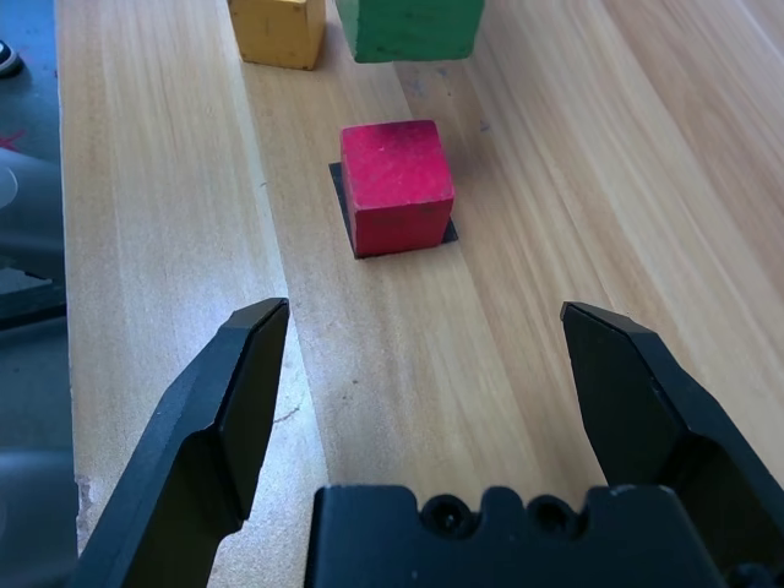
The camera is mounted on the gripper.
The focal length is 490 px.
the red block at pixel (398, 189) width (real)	1.6 inches.
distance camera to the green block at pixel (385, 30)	6.0 inches.
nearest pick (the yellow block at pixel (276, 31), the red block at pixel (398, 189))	The red block.
